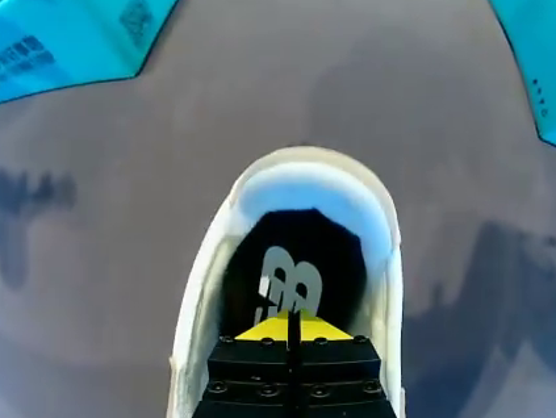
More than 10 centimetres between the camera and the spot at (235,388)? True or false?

False

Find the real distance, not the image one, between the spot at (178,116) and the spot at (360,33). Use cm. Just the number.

18

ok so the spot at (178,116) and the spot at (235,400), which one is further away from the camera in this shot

spot at (178,116)

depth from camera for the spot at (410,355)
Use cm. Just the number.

16

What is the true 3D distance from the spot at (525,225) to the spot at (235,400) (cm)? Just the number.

26

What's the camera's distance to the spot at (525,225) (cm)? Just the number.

17

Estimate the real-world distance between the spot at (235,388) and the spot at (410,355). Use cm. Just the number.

15

